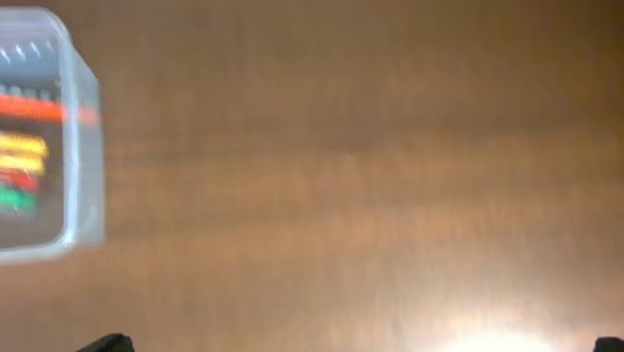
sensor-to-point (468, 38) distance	0.511 m
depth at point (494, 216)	0.477 m
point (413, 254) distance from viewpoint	0.464 m
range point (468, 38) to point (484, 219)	0.202 m
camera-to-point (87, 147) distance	0.424 m
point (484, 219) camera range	0.476 m
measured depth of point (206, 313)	0.443 m
